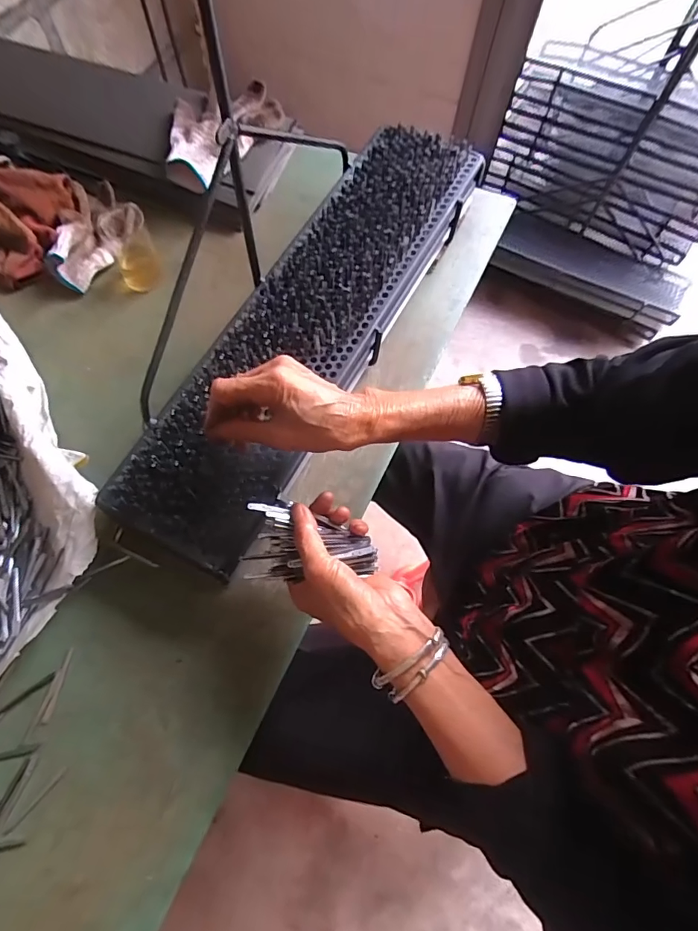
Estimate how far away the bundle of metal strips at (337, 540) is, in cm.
37.5
